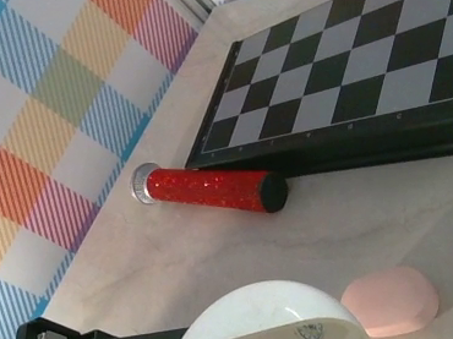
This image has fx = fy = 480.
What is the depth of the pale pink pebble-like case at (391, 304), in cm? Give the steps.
True size ~ 4.2 cm
Edge pixels: (382, 271), (400, 335)
Size in pixels = sqrt((400 - 382)**2 + (335 - 271)**2) = 66 px
Depth = focal length * true size / size in pixels = 480 * 4.2 / 66 = 30.5 cm
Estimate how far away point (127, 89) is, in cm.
78.8
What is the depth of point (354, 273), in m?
0.366
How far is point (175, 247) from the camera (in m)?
0.549
